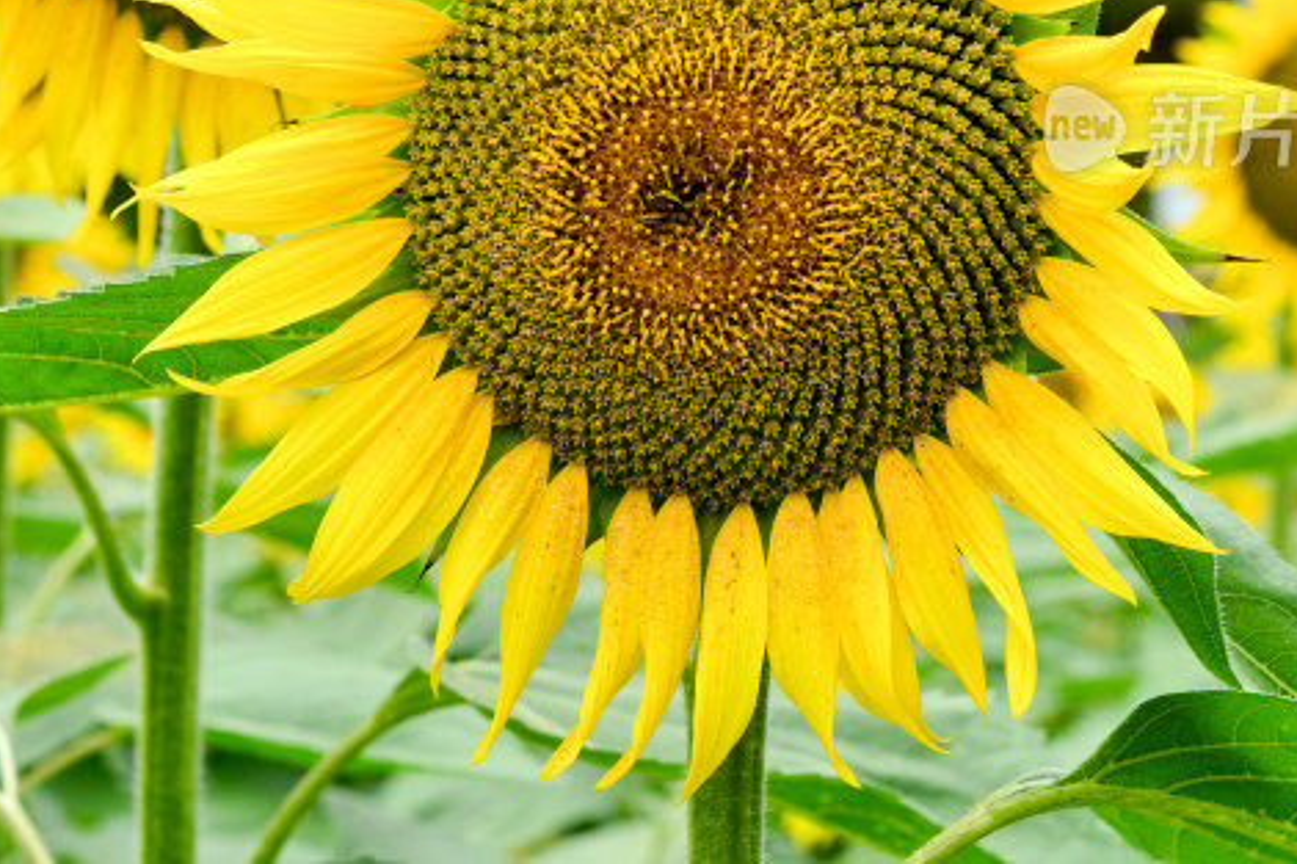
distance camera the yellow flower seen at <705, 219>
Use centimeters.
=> Approximately 80.1 cm
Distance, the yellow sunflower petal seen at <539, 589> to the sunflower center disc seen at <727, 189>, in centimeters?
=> Approximately 10.4 cm
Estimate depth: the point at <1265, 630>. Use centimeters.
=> Approximately 79.9 cm
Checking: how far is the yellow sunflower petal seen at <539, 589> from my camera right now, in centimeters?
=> Approximately 79.8 cm
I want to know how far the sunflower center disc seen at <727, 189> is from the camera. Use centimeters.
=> Approximately 79.8 cm
